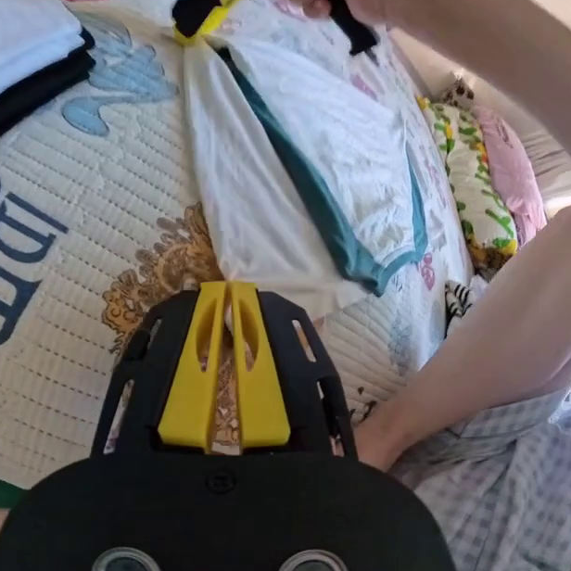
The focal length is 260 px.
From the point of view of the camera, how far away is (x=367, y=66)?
1.990 ft

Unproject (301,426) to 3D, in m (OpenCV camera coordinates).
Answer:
(0.006, 0.038, 0.065)

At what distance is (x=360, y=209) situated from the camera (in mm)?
308

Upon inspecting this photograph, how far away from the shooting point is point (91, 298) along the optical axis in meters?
0.12

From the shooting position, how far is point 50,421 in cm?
8.2

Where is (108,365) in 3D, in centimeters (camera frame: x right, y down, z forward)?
(-9.3, 4.5, 11.4)

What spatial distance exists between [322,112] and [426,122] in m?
1.14

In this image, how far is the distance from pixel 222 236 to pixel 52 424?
0.16m

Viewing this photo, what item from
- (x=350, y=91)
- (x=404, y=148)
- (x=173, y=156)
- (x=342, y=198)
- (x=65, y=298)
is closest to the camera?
(x=65, y=298)

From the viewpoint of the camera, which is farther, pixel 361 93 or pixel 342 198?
pixel 361 93

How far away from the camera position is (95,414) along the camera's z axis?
10.1 cm

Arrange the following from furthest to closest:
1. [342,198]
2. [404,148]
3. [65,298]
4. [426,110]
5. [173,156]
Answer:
[426,110] → [404,148] → [342,198] → [173,156] → [65,298]

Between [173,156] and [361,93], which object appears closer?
[173,156]

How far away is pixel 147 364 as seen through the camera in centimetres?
7.1

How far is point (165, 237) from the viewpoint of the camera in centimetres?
15.4

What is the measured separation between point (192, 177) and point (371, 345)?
258mm

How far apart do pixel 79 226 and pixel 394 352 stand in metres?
0.37

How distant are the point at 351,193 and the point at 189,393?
0.956 ft

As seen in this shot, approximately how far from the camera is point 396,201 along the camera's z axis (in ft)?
1.29

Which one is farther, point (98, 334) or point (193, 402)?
point (98, 334)

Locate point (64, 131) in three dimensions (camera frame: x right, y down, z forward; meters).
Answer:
(-0.140, -0.104, 0.109)

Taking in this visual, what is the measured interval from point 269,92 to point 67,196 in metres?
0.23

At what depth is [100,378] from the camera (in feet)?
0.36
